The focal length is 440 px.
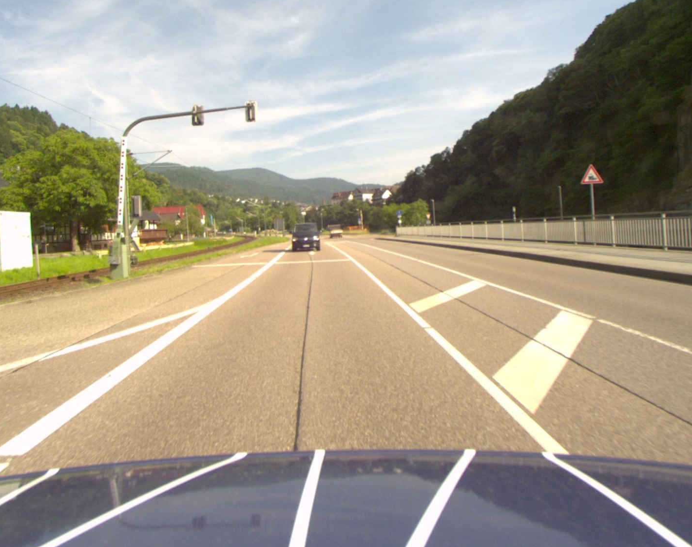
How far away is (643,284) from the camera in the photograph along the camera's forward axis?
416 inches

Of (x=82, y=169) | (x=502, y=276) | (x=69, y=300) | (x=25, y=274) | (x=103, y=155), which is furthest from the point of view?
(x=103, y=155)

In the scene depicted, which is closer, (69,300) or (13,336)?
(13,336)

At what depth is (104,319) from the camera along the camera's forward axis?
8.80 metres

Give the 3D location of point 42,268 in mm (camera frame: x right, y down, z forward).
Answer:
(-16050, -285, 22527)

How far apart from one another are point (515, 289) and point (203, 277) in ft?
34.4

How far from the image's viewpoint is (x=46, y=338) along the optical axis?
23.8ft

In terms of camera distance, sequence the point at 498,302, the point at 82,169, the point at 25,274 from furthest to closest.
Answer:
the point at 82,169 > the point at 25,274 > the point at 498,302

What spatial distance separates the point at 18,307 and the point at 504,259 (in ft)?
52.5

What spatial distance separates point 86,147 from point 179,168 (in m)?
16.3

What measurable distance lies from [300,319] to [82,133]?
42447mm

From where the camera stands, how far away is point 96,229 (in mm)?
46240

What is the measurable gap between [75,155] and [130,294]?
33841 millimetres

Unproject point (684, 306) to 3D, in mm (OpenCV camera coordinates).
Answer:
(5819, 522, 8131)

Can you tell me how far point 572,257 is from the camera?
50.3 feet

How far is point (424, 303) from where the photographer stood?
364 inches

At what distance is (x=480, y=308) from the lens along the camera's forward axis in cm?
863

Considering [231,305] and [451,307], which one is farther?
[231,305]

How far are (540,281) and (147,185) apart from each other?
45.1 meters

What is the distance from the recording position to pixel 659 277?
1045 cm

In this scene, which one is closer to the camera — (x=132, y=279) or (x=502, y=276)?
(x=502, y=276)

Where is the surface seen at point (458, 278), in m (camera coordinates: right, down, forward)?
(3.17, 0.08, 12.99)

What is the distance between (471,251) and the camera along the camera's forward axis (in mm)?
22659
